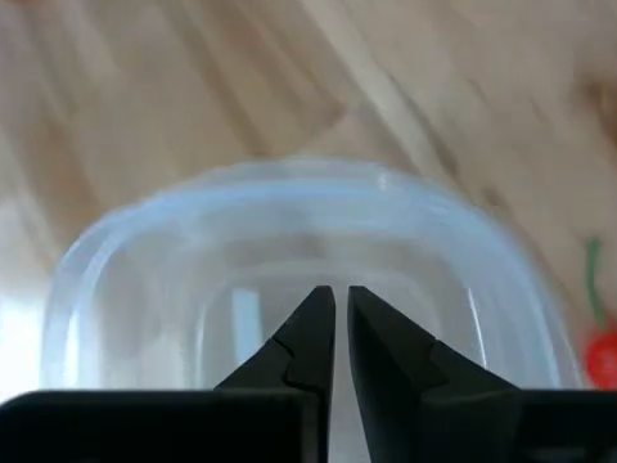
What depth does the camera see the spot at <79, 431> at?
1. 69 mm
2. 18 mm
3. 134 mm
4. 35 mm
=> 4
depth of the spot at <369, 31>
1. 248 mm
2. 161 mm
3. 68 mm
4. 105 mm
=> 2
Estimate how far from the lens the spot at <57, 194> is.
1. 127 mm
2. 210 mm
=> 2
How long would a straight line from the spot at <79, 431> to the spot at <243, 212> be?
1. 34 mm
2. 70 mm
3. 144 mm
=> 3
Which of the spot at <99, 242> or the spot at <501, 133> is the shorter distance from the camera?
1. the spot at <99, 242>
2. the spot at <501, 133>
=> 2
If I'm looking through this camera, how far away is the spot at <513, 116>?
1. 300 mm
2. 70 mm
3. 145 mm
=> 3
Please estimate how far the spot at <513, 116> lies from the spot at <369, 31>.
1. 32 mm
2. 63 mm
=> 2
depth of the spot at <243, 212>
1. 383 mm
2. 261 mm
3. 120 mm
4. 177 mm
=> 4
